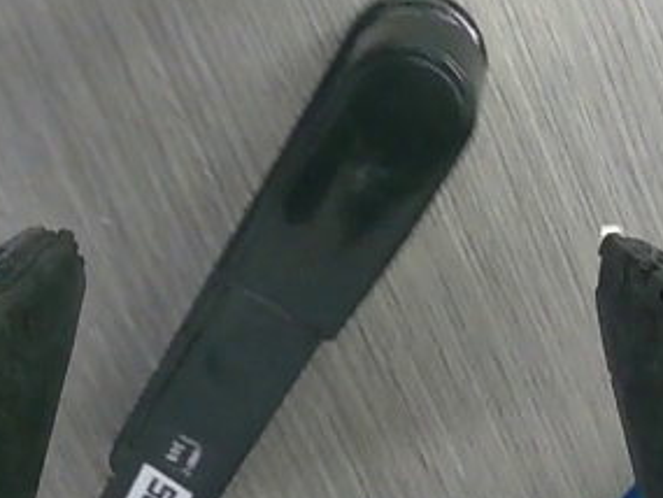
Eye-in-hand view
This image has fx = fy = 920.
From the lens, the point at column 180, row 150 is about 23.9 centimetres away.
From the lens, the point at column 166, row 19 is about 23.0 centimetres away.
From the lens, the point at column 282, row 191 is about 17.7 centimetres away.
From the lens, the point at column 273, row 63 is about 23.2 centimetres away.
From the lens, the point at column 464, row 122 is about 16.4 centimetres away.
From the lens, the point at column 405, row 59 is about 16.0 centimetres away.
